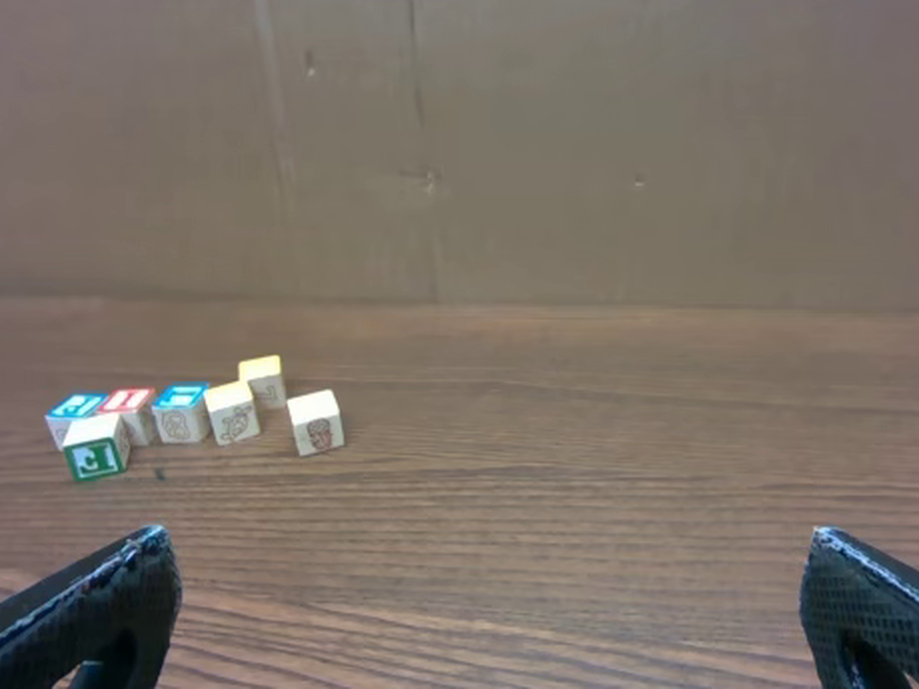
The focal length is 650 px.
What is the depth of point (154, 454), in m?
0.44
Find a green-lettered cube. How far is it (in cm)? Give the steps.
Position in the image: (98, 448)
Opposite edges: (88, 417), (103, 476)
Apparent span = √((103 − 88)² + (476 − 417)²) = 61 px
Real span ≈ 4.0 cm
Depth = focal length × real span ÷ apparent span = 650 × 4.0 ÷ 61 = 42.6 cm
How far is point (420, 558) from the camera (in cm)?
34.6
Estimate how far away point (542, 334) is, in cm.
57.8
